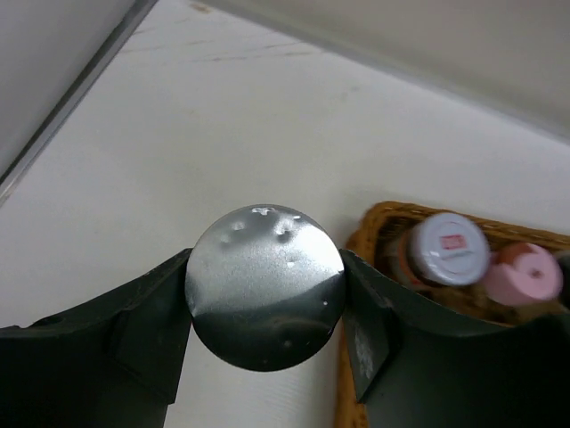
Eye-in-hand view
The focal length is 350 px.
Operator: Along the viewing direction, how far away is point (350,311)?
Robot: 121 millimeters
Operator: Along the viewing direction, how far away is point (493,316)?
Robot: 353 millimeters
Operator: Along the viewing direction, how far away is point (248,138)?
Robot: 420 millimeters
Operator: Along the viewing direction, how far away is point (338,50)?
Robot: 490 millimeters
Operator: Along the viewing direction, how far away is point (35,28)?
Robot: 387 millimeters
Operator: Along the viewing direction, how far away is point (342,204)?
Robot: 405 millimeters
